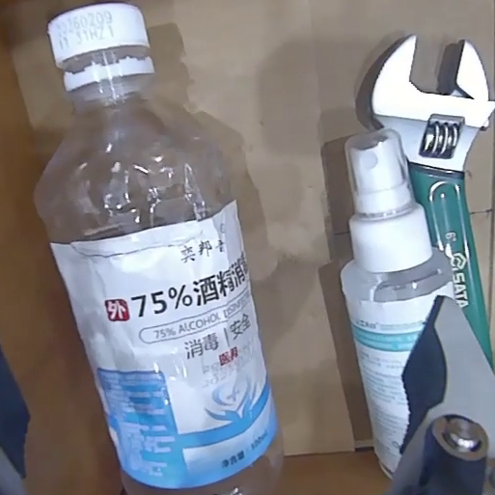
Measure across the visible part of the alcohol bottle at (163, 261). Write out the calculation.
Actual size ≈ 6.0 cm
Edges: (68, 291), (242, 237)
Apparent size = √((242 - 68)² + (291 - 237)²) = 182 px
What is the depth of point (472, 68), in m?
0.16
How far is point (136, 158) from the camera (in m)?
0.14
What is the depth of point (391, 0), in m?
0.16
